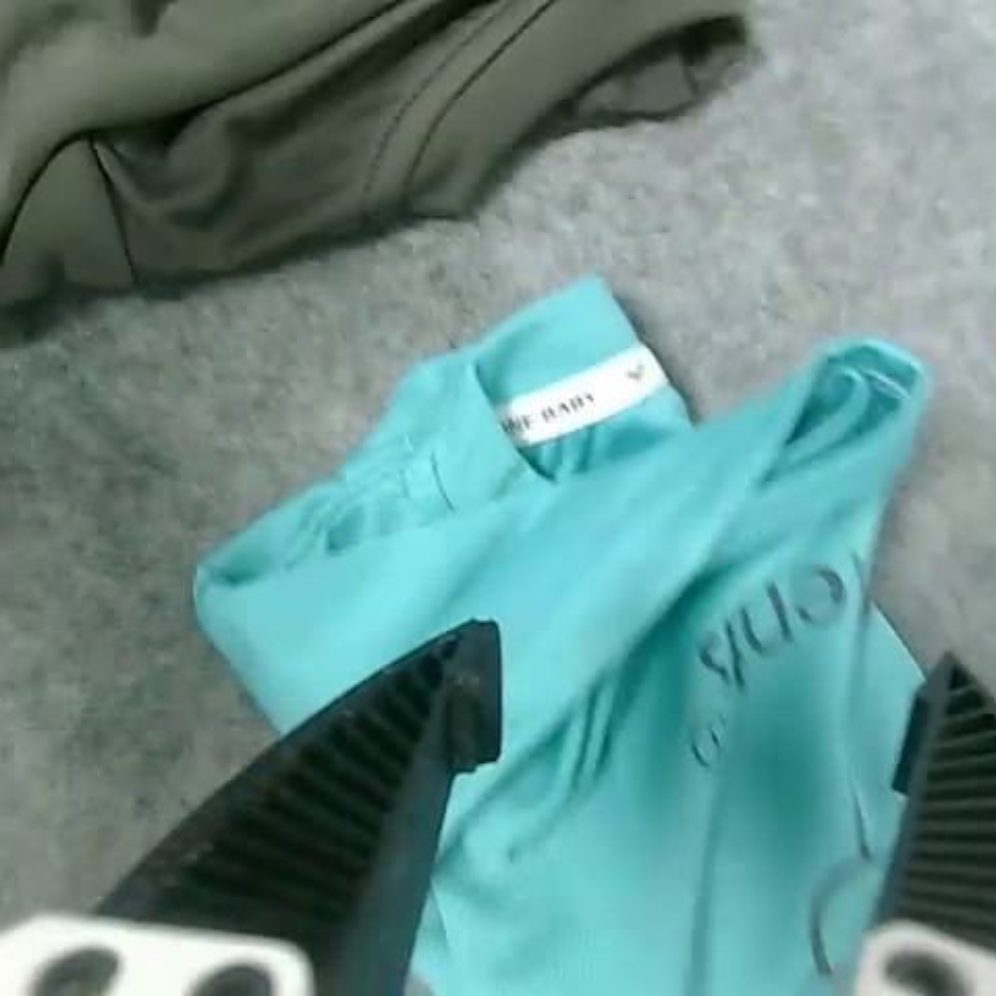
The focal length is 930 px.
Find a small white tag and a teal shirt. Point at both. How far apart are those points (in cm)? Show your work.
Small white tag: pixel (584, 399), depth ≈ 20.8 cm
Teal shirt: pixel (561, 447), depth ≈ 20.8 cm
Offset across the image ≈ 1.2 cm
Depth offset = 20.8 - 20.8 = 0.0 cm
Distance = √(offset across the image² + depth offset²) = √(1.2² + 0.0²) = 1.2 cm
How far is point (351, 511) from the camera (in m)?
0.206
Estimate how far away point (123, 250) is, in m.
0.199
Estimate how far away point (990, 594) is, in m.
0.234
